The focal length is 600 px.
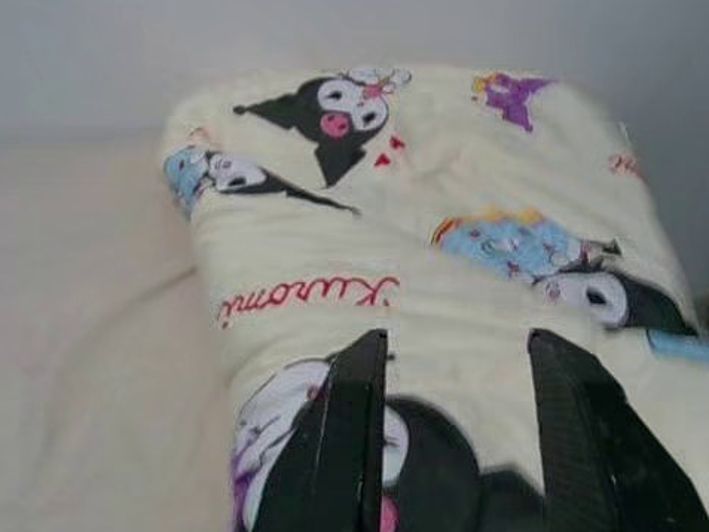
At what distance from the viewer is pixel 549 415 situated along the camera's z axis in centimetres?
9.9

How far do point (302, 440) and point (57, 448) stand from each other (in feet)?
1.74

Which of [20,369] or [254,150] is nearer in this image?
[20,369]

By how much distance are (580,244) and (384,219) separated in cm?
20.7

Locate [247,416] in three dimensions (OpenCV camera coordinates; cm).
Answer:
(-7.0, 9.9, 40.5)

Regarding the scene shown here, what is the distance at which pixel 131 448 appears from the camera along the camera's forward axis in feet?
1.72

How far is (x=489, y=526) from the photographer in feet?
0.99

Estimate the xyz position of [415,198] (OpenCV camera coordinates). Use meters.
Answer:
(0.071, -0.079, 0.704)

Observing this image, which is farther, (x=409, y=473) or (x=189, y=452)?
(x=189, y=452)

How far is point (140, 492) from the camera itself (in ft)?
1.60

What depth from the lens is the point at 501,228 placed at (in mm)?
633

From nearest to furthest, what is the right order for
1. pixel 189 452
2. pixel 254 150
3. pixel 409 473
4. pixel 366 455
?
pixel 366 455 < pixel 409 473 < pixel 189 452 < pixel 254 150

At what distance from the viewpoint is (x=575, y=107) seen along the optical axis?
0.79 metres

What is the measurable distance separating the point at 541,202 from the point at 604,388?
0.61m

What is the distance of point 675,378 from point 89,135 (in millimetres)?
967

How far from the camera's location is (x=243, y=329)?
0.48 m

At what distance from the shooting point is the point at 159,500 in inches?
18.85

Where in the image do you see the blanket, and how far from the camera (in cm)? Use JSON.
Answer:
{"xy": [415, 266], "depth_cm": 50.3}
